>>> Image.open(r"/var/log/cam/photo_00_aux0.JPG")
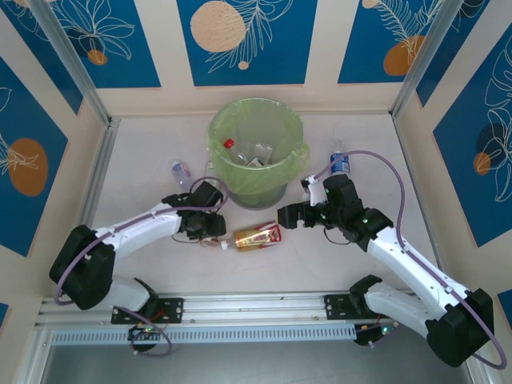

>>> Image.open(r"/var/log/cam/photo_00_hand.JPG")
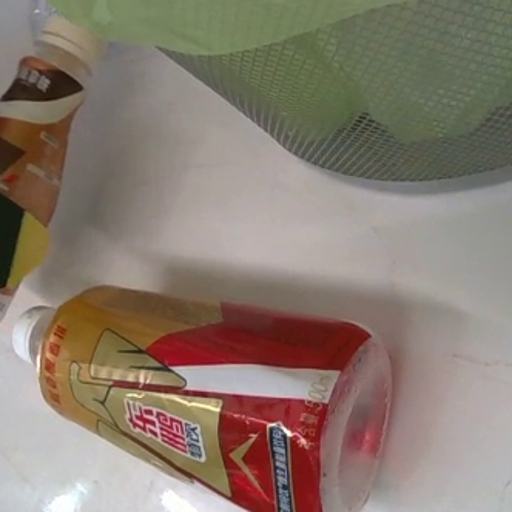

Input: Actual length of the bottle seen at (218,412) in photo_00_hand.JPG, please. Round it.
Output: 14 cm
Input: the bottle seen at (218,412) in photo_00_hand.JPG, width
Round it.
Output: 7 cm
